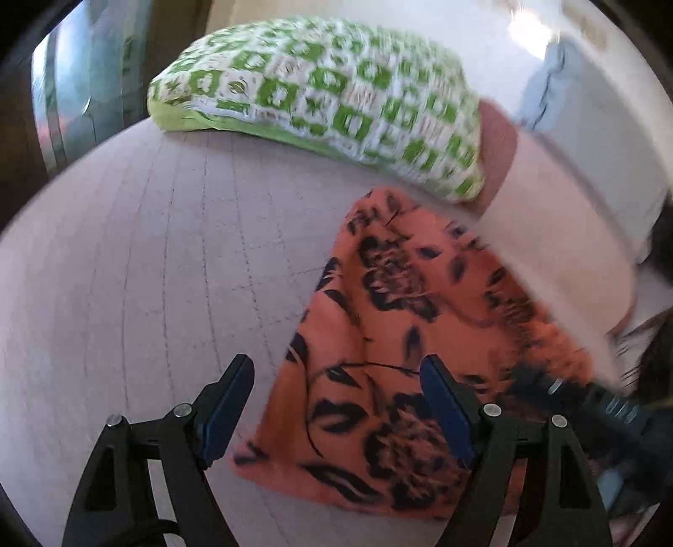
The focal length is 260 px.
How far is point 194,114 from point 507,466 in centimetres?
40.8

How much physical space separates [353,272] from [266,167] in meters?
0.193

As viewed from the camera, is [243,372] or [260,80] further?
[260,80]

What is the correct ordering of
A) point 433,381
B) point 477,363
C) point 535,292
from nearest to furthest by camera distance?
point 433,381
point 477,363
point 535,292

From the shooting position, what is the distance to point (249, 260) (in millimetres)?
197

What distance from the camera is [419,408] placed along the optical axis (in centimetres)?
14.2

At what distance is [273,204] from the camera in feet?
0.792

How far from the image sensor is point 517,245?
418 millimetres

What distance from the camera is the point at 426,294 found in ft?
0.623

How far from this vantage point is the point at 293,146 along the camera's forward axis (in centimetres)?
31.4

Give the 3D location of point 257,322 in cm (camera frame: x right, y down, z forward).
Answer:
(-5.5, 2.3, 17.1)

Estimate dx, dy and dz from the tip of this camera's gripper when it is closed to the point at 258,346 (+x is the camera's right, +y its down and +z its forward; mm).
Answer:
(-51, 3, 32)

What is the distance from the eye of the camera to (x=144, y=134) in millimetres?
251

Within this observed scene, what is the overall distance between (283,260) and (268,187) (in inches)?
4.06

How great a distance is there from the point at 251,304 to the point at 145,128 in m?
0.363

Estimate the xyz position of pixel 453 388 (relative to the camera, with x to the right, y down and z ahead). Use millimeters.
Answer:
(44, 38, 85)

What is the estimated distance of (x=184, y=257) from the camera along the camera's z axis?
0.582 feet

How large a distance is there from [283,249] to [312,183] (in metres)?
0.112

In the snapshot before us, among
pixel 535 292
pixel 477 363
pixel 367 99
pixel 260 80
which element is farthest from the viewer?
pixel 535 292

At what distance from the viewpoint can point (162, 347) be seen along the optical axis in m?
0.136

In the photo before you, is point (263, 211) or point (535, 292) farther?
point (535, 292)

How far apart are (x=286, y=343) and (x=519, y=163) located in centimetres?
51.4

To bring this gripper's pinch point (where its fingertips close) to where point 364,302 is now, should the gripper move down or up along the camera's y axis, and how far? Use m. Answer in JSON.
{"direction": "up", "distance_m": 0.026}

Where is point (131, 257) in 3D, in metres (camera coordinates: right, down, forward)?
(-0.167, -0.025, 0.159)

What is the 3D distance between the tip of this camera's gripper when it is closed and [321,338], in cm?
1.3

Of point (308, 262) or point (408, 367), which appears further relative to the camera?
point (308, 262)

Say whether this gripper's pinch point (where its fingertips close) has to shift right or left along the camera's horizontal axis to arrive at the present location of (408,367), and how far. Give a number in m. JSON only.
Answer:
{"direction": "right", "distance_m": 0.046}
